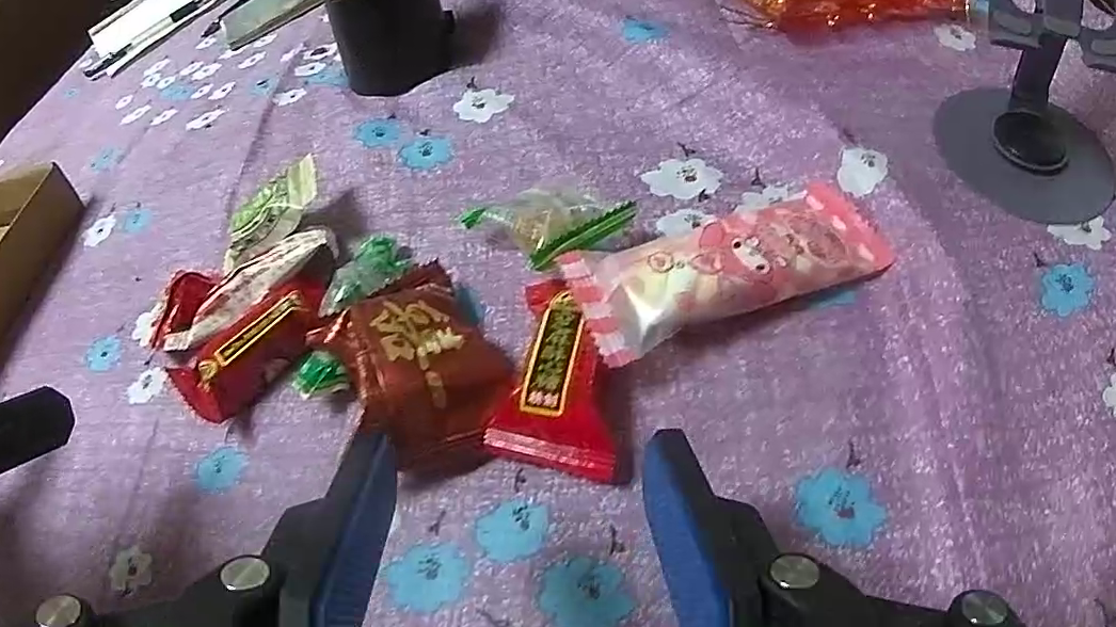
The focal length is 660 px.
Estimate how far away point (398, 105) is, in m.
0.31
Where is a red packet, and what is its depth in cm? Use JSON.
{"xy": [552, 420], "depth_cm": 16.0}
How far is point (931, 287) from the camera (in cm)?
16.1
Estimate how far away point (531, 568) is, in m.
0.15
